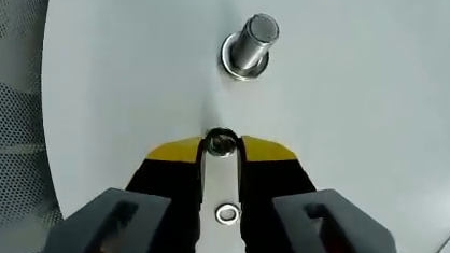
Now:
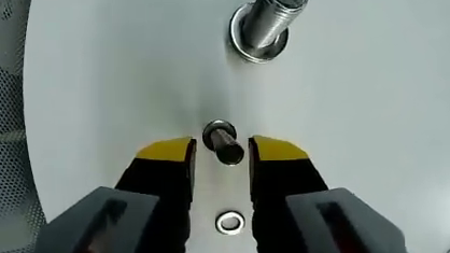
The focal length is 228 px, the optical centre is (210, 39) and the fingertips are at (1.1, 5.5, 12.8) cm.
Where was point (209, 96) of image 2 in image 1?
[204, 108]
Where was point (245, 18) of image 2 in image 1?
[234, 45]
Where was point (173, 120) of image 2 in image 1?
[176, 128]
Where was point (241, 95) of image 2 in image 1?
[232, 107]
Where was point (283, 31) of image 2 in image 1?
[265, 54]
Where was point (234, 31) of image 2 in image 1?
[224, 55]
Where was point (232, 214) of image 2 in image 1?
[229, 206]
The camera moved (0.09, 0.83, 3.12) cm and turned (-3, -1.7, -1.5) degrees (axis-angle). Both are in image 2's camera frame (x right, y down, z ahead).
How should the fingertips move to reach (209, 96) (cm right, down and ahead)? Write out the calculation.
Same point in image 1: (204, 108)
Lens distortion: small
Without the rotation = (204, 108) rotated by (3, 1.7, 1.5) degrees = (209, 95)
Disparity in y = 95 - 96 = -1 px, too small to triangulate
Depth by eye ≈ 13.8 cm
Right of the camera = (x - centre x) × depth / focal length = (209 - 210) × 13.8 / 228 = -0.1 cm
Down from the camera = (y - centre y) × depth / focal length = (96 - 39) × 13.8 / 228 = 3.5 cm
From the fingertips = (right, down, depth) - fingertips = (-0.1, 3.5, 13.8) - (1.1, 5.5, 12.8) = (-1.2, -2.0, 1.0) cm
Is that point where the fingertips would close? no
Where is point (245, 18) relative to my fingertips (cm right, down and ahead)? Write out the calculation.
Same point in image 1: (234, 45)
Lens distortion: small
Without the rotation = (234, 45) rotated by (3, 1.7, 1.5) degrees = (241, 34)
Disparity in y = 34 - 18 = 16 px
Pixels from centre = 34 - 39 = -5 px
Depth = (focal length × move down - pixels from centre × move ahead) / disparity = (228 × 0.83 - (-5) × 3.12) / 16 = (189.24 - (-15.6)) / 16 = 204.84 / 16 = 12.8 cm
Right of the camera = (x - centre x) × depth / focal length = (245 - 210) × 12.8 / 228 = 2.0 cm
Down from the camera = (y - centre y) × depth / focal length = (18 - 39) × 12.8 / 228 = -1.2 cm
From the fingertips = (right, down, depth) - fingertips = (2.0, -1.2, 12.8) - (1.1, 5.5, 12.8) = (0.9, -6.7, 0.0) cm
Is that point where the fingertips would close? no
